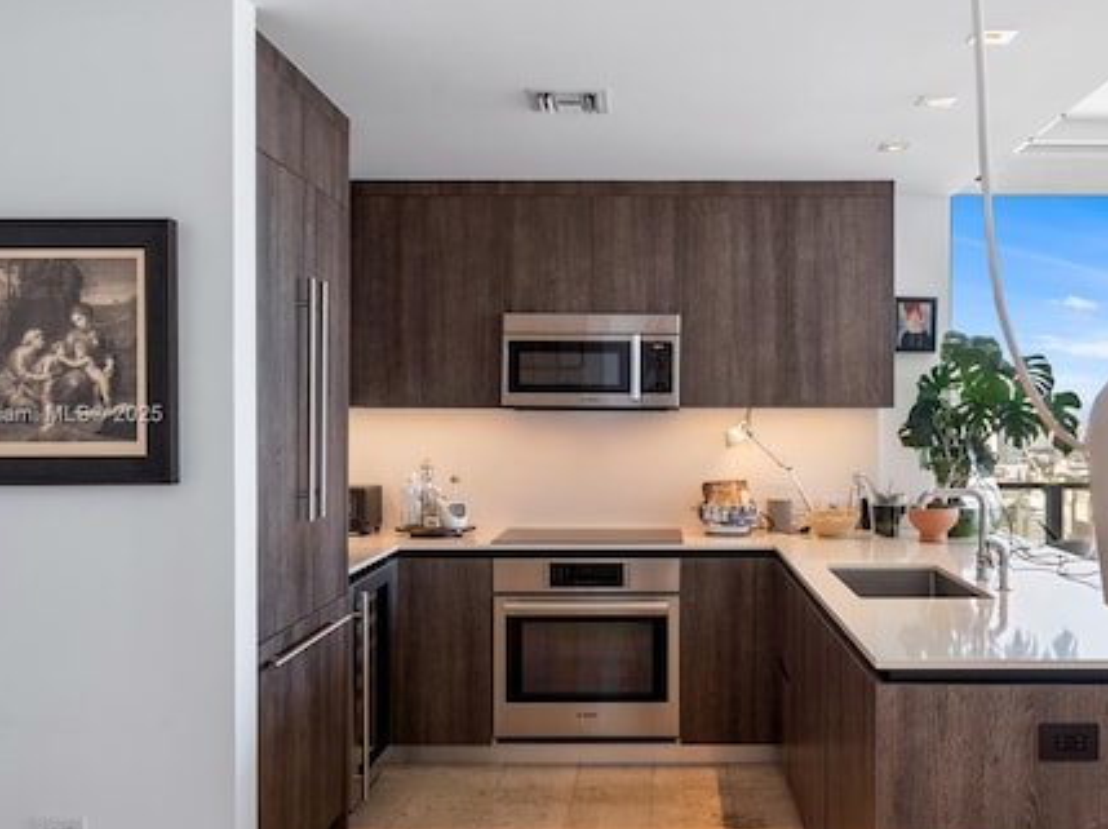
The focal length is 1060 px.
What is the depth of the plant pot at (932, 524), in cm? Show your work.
Endpoints: (907, 516), (958, 516)
Actual span: about 22.3 cm
Span in pixels = 958 - 907 = 51 px
Distance from the camera = focal length * actual span / span in pixels = 1060 * 22.3 / 51 = 463.5 cm
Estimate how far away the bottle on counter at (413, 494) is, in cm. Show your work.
Endpoints: (413, 468), (411, 528)
Actual span: about 28.2 cm
Span in pixels = sqrt((413 - 411)^2 + (528 - 468)^2) = 60 px
Distance from the camera = focal length * actual span / span in pixels = 1060 * 28.2 / 60 = 498.2 cm
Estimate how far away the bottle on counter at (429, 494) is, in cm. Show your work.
Endpoints: (429, 460), (432, 529)
Actual span: about 32.1 cm
Span in pixels = sqrt((432 - 429)^2 + (529 - 460)^2) = 69 px
Distance from the camera = focal length * actual span / span in pixels = 1060 * 32.1 / 69 = 493.1 cm
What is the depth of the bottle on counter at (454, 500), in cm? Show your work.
Endpoints: (452, 475), (457, 533)
Actual span: about 26.4 cm
Span in pixels = sqrt((457 - 452)^2 + (533 - 475)^2) = 58 px
Distance from the camera = focal length * actual span / span in pixels = 1060 * 26.4 / 58 = 482.5 cm
